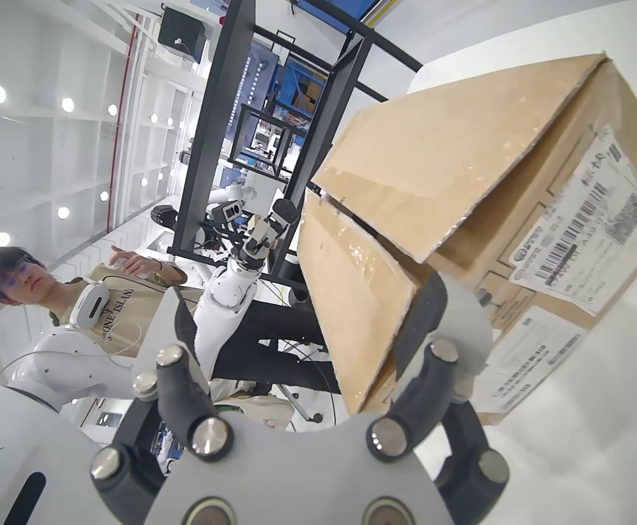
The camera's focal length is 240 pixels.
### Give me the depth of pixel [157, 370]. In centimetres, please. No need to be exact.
It's about 8 cm away.

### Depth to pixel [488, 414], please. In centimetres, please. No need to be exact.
About 21 cm.

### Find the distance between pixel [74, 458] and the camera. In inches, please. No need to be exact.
It's about 11 in away.

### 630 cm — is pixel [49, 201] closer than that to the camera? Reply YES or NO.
YES.

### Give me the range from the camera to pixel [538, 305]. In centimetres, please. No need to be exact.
15 cm, roughly.

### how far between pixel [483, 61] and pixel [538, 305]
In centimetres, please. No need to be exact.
Approximately 41 cm.

